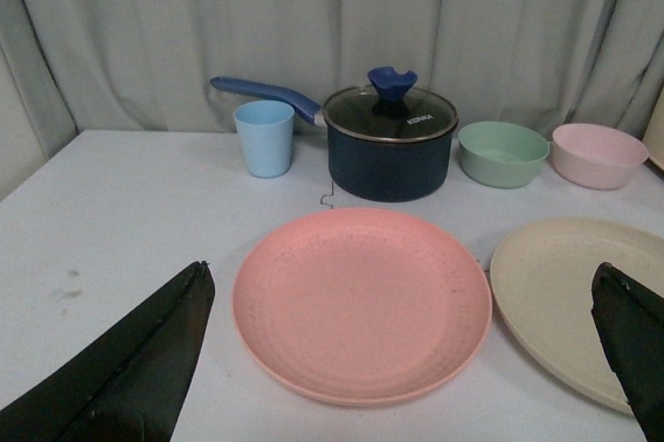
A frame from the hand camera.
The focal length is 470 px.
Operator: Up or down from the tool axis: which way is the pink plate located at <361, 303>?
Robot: down
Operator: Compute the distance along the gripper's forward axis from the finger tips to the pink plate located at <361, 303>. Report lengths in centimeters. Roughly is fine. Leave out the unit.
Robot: 24
